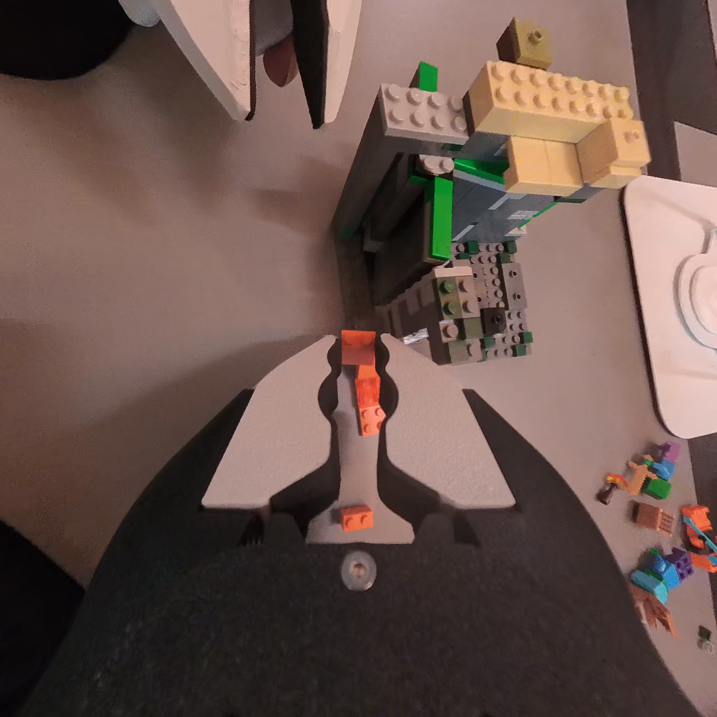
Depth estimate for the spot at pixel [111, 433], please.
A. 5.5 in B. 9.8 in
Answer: A
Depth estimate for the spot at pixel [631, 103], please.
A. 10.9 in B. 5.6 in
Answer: A
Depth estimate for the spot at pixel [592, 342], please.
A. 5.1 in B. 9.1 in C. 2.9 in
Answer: B
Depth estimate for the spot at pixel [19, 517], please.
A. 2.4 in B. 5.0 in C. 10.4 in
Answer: B
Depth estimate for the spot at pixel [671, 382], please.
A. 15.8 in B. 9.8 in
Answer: B
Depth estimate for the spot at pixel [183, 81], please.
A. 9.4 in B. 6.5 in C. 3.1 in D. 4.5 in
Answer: B
